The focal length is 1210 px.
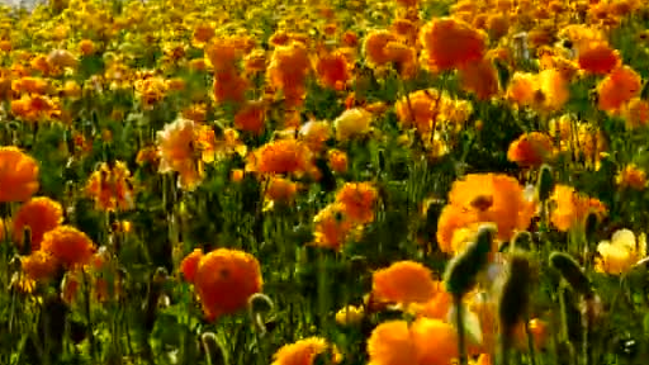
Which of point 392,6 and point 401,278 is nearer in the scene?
point 401,278

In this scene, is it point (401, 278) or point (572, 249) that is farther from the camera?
point (572, 249)

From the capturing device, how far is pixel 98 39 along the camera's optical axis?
24.2ft

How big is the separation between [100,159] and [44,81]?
0.33 m

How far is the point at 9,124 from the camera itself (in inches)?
170

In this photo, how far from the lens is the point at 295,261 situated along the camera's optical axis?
2.75m

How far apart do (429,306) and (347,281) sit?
0.69 m

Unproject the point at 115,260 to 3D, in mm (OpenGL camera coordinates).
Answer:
(-411, -154, -2383)

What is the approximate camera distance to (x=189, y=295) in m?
2.56

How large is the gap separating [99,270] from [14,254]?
0.45 meters

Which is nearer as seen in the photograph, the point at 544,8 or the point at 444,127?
the point at 444,127

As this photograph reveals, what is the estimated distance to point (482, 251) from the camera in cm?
123

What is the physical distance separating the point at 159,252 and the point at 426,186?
77 centimetres

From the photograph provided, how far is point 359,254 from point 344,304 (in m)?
0.28

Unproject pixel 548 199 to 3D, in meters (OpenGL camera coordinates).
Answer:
(0.44, -0.03, -2.39)

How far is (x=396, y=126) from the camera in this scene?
4.51 m

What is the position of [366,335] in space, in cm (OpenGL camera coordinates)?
(7, -27, -213)

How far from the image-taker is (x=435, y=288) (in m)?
1.77

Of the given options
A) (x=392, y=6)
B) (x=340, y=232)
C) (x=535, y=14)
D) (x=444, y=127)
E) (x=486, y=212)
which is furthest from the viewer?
(x=392, y=6)

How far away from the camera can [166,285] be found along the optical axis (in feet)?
7.60

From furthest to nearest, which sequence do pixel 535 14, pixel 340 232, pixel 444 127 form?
pixel 535 14
pixel 444 127
pixel 340 232

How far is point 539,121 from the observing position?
361 cm

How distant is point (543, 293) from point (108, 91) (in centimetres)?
328
